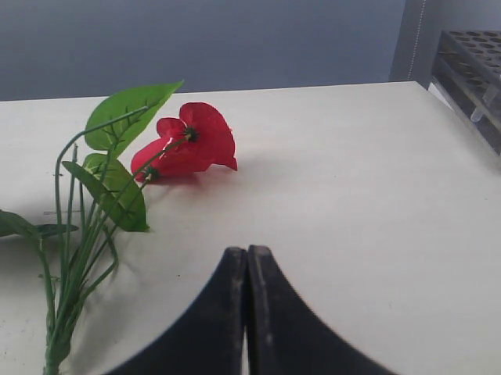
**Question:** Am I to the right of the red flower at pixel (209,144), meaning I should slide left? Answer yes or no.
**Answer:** yes

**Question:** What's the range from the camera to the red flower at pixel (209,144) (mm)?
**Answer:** 418 mm

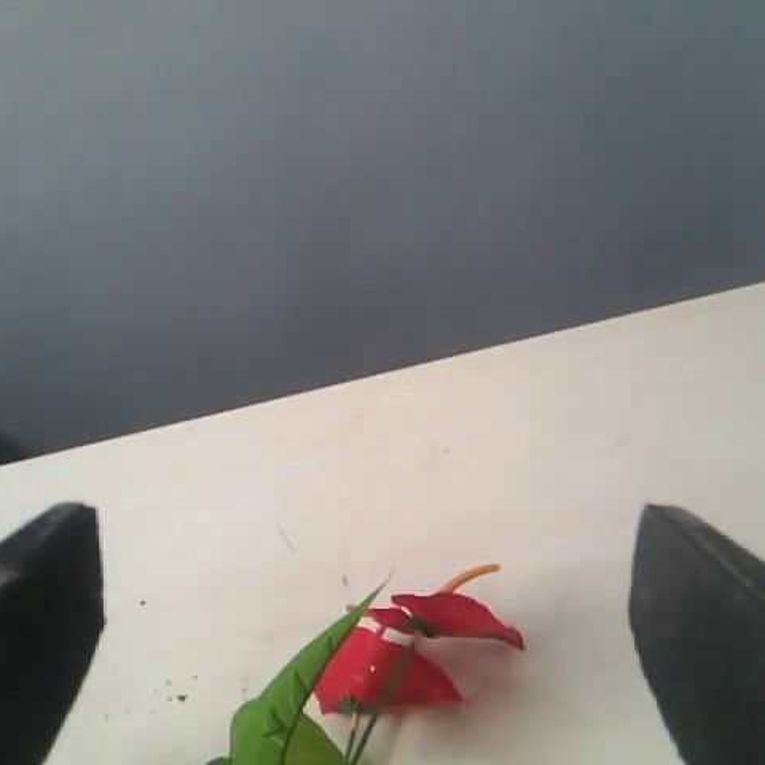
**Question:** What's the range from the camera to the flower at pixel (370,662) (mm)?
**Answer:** 434 mm

